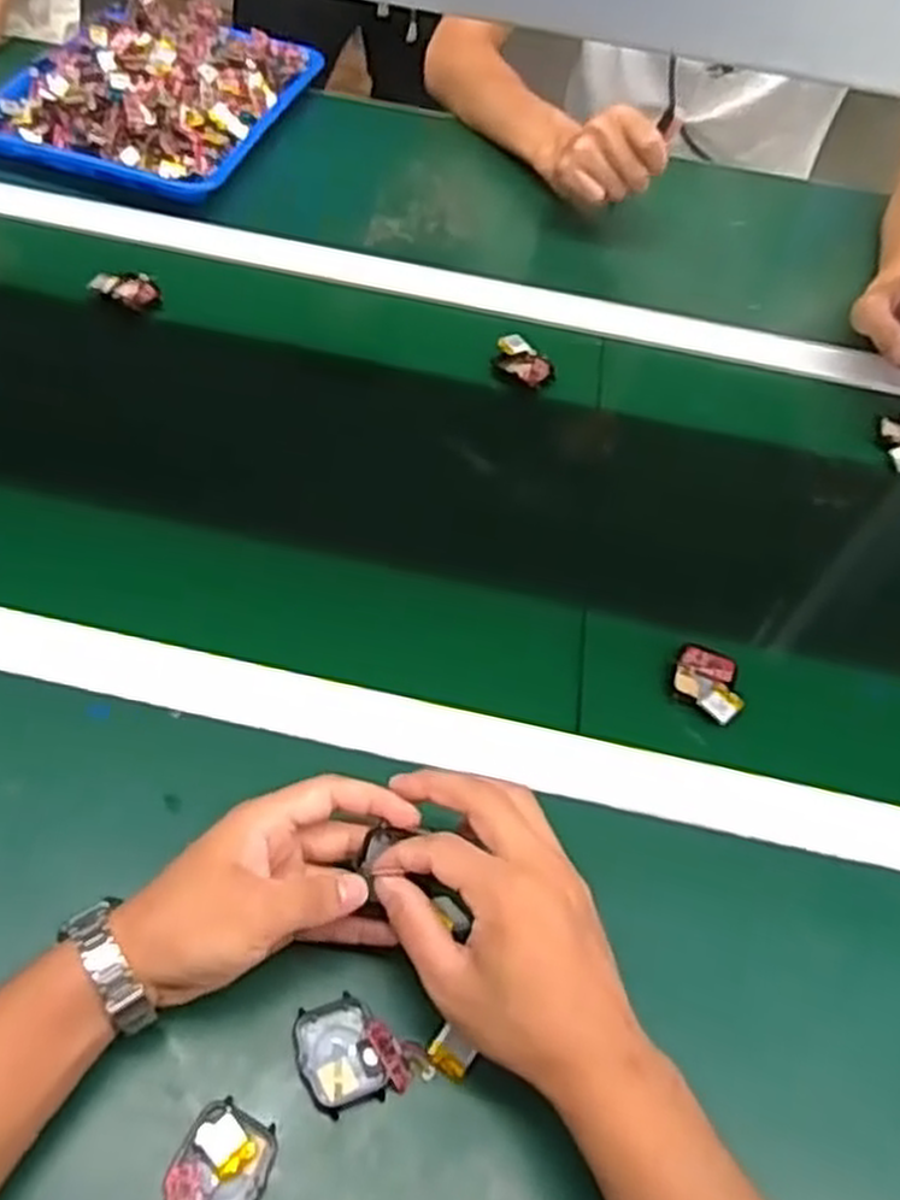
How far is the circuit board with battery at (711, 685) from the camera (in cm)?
58.3
